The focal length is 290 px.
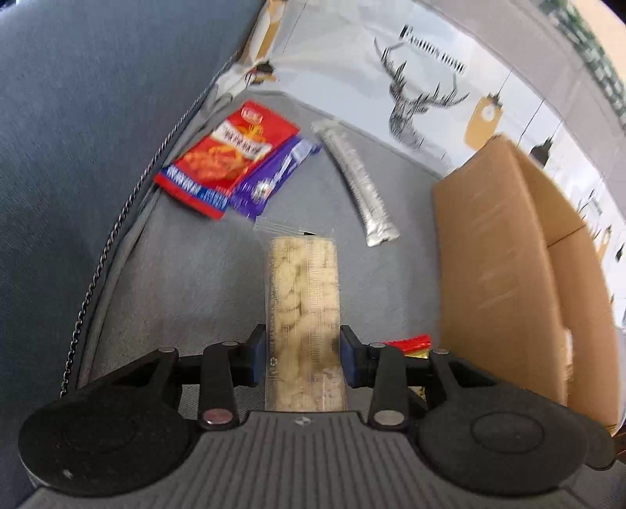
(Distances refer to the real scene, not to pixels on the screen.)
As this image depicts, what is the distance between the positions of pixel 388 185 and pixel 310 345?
247 mm

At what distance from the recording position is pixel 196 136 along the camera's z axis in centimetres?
25.8

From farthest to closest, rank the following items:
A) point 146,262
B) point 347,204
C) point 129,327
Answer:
point 347,204 > point 146,262 > point 129,327

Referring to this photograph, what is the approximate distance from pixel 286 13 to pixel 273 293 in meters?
0.443

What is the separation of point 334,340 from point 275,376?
3.4 centimetres

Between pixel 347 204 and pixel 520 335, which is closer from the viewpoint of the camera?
pixel 520 335

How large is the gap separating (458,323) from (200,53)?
34.1 centimetres

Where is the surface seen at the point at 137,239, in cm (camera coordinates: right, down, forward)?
(-12.4, -1.7, 19.0)

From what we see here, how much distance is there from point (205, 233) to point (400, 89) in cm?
38.9

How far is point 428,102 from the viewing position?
40.7cm

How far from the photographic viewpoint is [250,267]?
0.223m

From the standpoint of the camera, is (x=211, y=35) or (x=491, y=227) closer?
(x=211, y=35)

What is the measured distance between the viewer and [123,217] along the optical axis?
0.170 metres

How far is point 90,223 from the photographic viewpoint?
0.417 feet

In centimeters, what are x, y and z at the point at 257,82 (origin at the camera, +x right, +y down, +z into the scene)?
(-6.3, -23.7, 32.9)

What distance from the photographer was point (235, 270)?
0.710 feet

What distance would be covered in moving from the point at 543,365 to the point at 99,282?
0.312 m

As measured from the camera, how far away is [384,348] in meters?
0.099

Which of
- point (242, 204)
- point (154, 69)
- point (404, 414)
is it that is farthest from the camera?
point (242, 204)

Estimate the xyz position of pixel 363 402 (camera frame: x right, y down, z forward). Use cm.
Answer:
(4.4, 10.6, 20.0)

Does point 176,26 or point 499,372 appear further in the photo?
point 499,372

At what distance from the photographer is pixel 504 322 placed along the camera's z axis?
0.197m

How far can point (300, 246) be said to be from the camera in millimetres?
161
